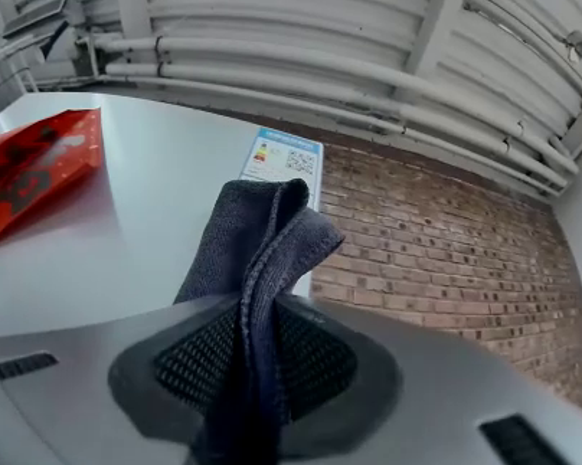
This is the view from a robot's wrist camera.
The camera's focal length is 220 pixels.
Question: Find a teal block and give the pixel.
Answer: not found

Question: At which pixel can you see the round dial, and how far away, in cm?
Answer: no round dial in view

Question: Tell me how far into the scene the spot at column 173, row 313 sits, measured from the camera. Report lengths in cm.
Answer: roughly 6.5 centimeters

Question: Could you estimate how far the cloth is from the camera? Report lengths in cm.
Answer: roughly 8.7 centimeters

